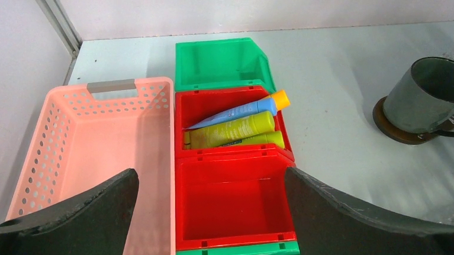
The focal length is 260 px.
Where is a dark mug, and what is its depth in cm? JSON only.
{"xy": [422, 103], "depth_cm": 36.3}
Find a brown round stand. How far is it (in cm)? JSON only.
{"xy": [409, 138], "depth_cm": 41.2}
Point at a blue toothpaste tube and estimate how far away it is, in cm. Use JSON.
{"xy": [254, 107], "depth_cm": 38.6}
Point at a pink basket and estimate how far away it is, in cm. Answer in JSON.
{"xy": [99, 137], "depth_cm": 46.4}
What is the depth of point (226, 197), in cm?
39.8
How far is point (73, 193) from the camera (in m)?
0.41
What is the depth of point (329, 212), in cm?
9.2
